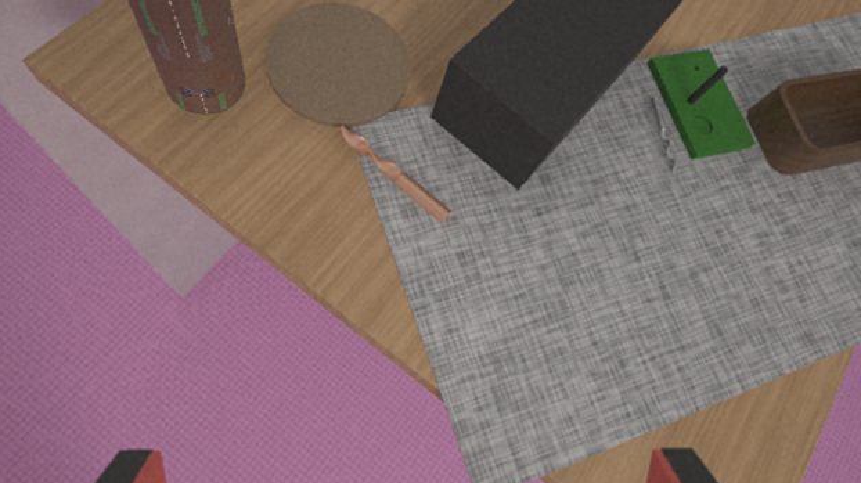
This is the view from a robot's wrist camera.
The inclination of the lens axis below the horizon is 67 deg.
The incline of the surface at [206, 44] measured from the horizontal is 90 deg.
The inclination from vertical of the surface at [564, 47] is 90 deg.
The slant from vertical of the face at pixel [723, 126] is 90 deg.
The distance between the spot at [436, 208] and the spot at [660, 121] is 20.0 centimeters.
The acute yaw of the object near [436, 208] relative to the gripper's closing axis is 40 deg.
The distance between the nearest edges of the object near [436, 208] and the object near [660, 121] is 17.7 centimeters.
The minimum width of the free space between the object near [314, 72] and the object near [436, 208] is 0.3 centimeters.
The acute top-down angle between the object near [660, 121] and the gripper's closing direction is 83 deg.
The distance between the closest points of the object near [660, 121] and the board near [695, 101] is 0.8 centimeters.
